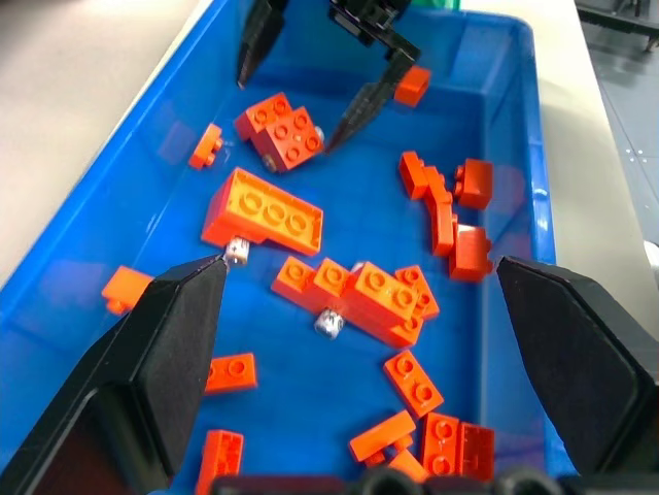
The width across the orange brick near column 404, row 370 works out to 16 mm.
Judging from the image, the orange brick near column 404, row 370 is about 30 mm long.
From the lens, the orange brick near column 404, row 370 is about 198 mm away.
